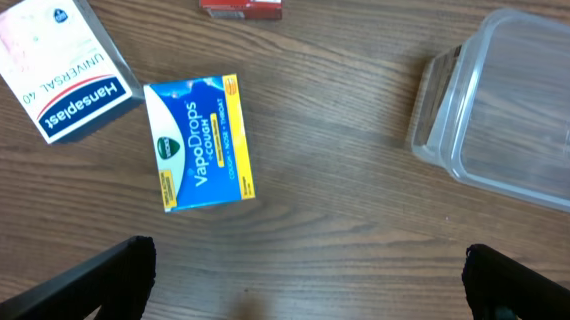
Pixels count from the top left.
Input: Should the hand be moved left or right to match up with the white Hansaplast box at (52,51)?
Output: Left, as far as I can tell.
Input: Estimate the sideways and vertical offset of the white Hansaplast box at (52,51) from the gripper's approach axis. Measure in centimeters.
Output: It's 20.6 centimeters to the left and 2.3 centimeters up in the gripper's frame.
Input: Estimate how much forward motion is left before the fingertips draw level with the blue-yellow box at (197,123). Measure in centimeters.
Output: Around 18.9 centimeters forward.
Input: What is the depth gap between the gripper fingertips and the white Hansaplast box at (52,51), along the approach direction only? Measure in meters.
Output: Close to 0.194 meters.
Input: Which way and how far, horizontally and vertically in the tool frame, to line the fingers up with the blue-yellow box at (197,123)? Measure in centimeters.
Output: The alignment correction needed for the blue-yellow box at (197,123) in the gripper's frame is 9.6 centimeters to the left and 3.8 centimeters down.
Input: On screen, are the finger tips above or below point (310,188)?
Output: The finger tips appear below point (310,188) in the shot.
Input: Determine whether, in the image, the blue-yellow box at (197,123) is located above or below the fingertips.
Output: In the image, the blue-yellow box at (197,123) is above the fingertips.
